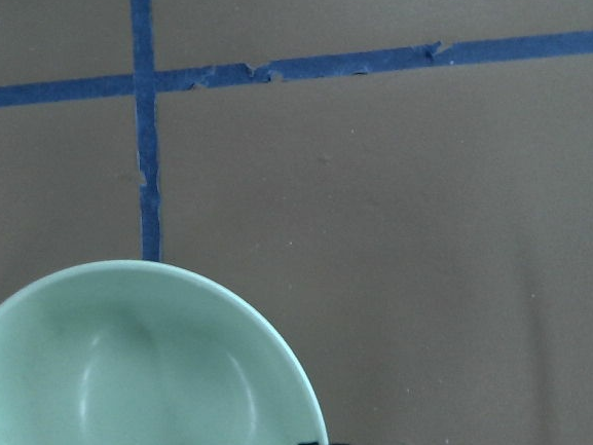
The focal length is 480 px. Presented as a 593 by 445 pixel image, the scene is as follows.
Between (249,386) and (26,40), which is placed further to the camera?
(26,40)

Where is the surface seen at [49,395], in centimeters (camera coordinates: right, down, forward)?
(-10.1, 7.1, 19.3)

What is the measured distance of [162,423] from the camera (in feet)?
0.661

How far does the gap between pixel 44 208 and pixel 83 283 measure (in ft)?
0.200

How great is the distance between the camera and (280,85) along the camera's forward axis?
0.213 meters

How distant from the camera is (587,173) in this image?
0.201 m

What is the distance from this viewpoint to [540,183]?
20.3cm

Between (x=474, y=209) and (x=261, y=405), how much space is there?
0.122 metres

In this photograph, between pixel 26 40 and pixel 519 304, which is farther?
pixel 26 40

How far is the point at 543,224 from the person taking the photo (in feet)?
0.663

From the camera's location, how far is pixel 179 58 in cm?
21.6

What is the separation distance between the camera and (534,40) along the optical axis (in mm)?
205

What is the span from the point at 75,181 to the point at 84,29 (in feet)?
0.237

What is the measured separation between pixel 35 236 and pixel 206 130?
0.310ft

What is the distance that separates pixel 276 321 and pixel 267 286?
16mm

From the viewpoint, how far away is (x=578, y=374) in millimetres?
199

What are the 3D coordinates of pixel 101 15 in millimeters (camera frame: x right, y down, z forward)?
(-92, -97, 220)

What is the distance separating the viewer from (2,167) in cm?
22.1

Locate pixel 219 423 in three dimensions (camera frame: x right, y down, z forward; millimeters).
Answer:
(-32, 85, 200)

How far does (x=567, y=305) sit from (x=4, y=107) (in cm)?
26.8
